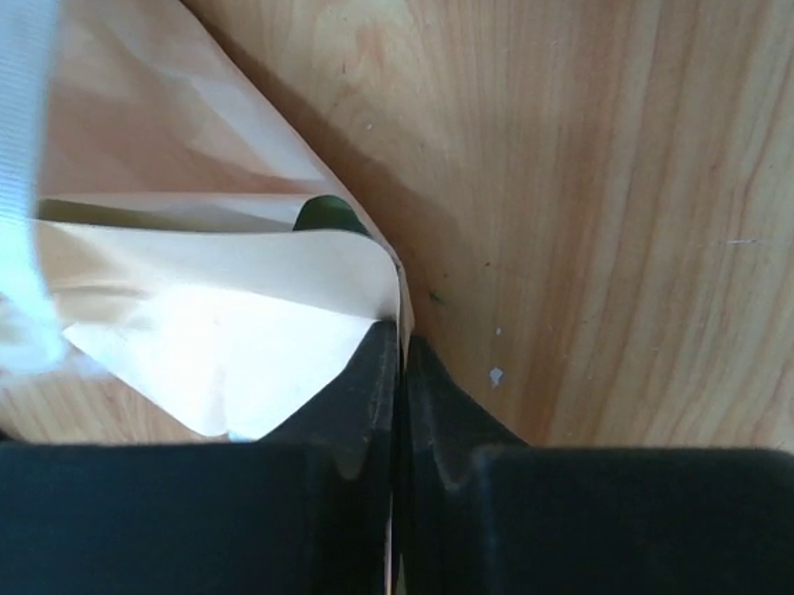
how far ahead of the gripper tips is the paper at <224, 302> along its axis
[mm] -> ~17mm
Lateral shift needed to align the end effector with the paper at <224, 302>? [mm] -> left 50mm
